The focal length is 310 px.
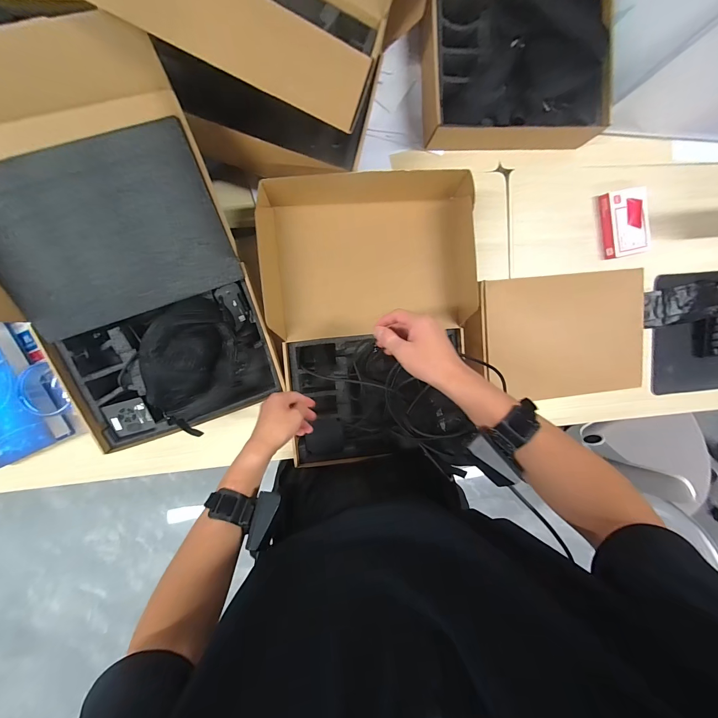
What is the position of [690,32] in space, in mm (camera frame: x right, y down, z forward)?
(528, -519, 496)

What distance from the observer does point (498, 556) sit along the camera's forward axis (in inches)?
12.21

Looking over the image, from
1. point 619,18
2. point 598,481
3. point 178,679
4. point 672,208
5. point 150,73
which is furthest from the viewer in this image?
point 672,208

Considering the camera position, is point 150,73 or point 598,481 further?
point 150,73

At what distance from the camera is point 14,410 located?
1.993 ft

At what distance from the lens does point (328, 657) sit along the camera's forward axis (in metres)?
0.237

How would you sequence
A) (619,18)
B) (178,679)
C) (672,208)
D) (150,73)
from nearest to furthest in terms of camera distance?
1. (178,679)
2. (150,73)
3. (619,18)
4. (672,208)

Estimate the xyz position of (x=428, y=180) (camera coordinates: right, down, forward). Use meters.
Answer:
(0.118, -0.301, 0.527)

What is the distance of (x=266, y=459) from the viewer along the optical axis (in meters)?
0.457

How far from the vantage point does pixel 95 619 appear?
1437 mm

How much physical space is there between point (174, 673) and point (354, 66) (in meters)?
0.655

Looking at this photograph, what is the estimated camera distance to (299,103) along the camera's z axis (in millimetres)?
407

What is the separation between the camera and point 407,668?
219mm

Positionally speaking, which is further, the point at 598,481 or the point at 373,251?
the point at 373,251

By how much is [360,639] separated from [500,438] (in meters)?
0.240

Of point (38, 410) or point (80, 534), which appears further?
point (80, 534)

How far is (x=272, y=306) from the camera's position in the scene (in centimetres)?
59.3

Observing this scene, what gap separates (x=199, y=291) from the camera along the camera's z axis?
56.4 centimetres

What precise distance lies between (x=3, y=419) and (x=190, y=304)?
17.52 inches

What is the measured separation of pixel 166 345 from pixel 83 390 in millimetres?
212

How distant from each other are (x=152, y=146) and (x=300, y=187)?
8.74 inches

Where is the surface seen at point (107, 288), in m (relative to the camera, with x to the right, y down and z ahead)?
(-0.413, -0.116, 0.512)

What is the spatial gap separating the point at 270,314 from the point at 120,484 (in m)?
1.367
